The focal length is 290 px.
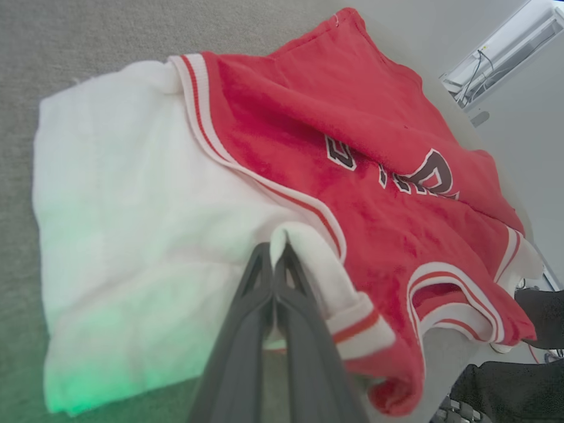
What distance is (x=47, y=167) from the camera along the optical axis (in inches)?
3.80

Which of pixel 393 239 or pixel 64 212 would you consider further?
pixel 393 239

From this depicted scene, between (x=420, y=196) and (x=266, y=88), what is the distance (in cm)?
13.4

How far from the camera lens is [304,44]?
22.0cm

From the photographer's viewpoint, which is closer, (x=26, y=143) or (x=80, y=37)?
(x=26, y=143)

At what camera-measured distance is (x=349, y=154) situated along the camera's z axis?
7.20 inches

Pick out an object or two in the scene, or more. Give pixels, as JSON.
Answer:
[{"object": "sleeve", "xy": [279, 249]}]

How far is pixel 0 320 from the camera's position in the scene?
0.269 feet

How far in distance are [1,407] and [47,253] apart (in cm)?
4.4

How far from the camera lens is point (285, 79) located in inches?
7.54

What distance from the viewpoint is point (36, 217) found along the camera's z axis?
0.309 feet

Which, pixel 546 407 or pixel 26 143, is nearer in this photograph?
pixel 26 143

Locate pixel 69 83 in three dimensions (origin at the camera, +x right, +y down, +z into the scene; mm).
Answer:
(-90, -54, 117)

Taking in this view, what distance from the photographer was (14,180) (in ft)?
0.310

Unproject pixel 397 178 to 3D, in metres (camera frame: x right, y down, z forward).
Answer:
(0.080, -0.023, 0.202)

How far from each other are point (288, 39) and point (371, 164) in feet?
0.406

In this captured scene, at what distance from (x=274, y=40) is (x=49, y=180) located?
18.4 cm

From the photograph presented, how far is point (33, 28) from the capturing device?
4.72 inches
